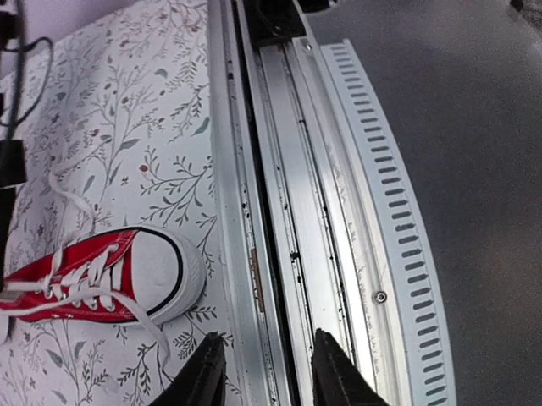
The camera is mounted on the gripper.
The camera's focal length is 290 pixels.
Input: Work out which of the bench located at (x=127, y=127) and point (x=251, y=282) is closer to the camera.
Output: point (x=251, y=282)
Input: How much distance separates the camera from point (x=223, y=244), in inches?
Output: 9.6 in
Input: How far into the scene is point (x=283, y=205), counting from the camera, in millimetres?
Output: 250 mm
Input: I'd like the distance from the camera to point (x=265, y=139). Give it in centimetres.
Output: 27.6 cm
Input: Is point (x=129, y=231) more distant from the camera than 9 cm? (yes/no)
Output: yes
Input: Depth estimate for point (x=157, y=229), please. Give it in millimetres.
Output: 221 mm
